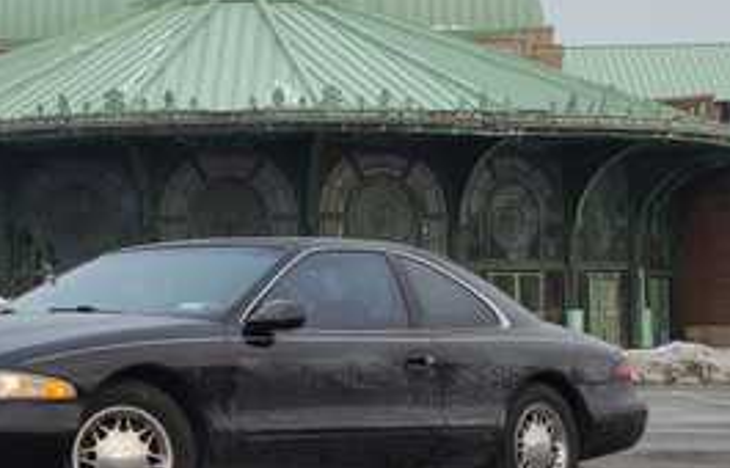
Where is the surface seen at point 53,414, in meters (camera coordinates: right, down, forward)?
(-1.38, 0.80, 10.82)

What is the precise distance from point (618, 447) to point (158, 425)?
3.30 metres

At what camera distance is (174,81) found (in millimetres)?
51182

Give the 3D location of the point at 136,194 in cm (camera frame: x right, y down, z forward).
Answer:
(-472, -82, 5056)

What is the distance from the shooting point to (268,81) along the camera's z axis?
50776mm

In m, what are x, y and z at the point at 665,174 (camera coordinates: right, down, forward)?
(6.75, -1.33, 55.49)

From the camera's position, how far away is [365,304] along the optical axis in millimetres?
12592

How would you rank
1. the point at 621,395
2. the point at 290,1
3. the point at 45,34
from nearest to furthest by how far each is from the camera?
the point at 621,395 < the point at 290,1 < the point at 45,34

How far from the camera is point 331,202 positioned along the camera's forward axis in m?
51.1

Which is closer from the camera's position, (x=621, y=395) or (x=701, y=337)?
(x=621, y=395)

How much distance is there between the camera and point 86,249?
2036 inches

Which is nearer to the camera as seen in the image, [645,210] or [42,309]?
[42,309]

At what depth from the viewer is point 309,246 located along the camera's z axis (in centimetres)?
1252

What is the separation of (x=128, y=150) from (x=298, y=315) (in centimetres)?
3824

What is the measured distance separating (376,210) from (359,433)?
39.7m

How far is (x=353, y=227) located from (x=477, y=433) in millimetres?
38654

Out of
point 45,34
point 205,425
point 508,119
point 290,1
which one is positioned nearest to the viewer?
point 205,425

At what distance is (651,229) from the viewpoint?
2257 inches

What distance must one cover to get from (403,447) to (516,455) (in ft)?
2.49

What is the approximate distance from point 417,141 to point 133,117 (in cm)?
676

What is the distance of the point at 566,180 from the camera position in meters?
53.7

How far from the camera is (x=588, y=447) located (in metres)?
13.3
